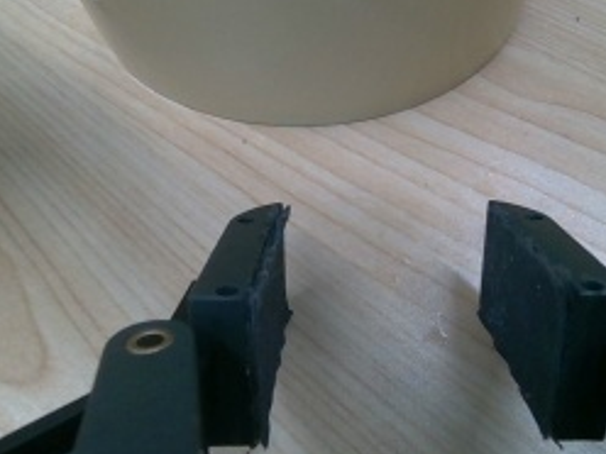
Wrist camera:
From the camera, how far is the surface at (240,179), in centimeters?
~12.9 cm
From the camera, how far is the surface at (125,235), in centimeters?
~12.4 cm
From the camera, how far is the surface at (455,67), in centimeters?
~13.2 cm
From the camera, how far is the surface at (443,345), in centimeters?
~10.6 cm
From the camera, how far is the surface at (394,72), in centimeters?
~12.3 cm
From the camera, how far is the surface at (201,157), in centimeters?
~13.3 cm
